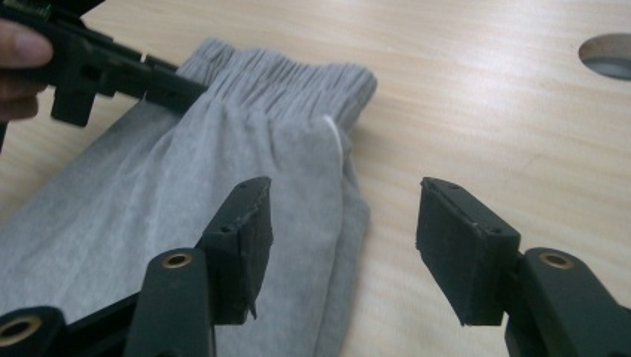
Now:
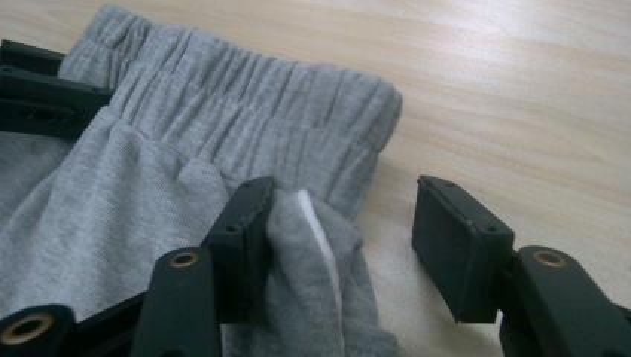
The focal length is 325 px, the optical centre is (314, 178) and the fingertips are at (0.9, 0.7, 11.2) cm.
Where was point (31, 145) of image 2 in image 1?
[153, 116]
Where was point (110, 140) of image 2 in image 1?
[210, 108]
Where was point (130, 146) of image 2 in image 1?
[222, 110]
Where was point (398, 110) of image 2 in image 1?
[375, 85]
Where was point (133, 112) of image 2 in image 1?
[223, 93]
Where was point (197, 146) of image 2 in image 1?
[259, 108]
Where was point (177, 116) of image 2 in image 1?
[251, 94]
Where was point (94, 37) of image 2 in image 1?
[201, 55]
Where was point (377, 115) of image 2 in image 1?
[363, 84]
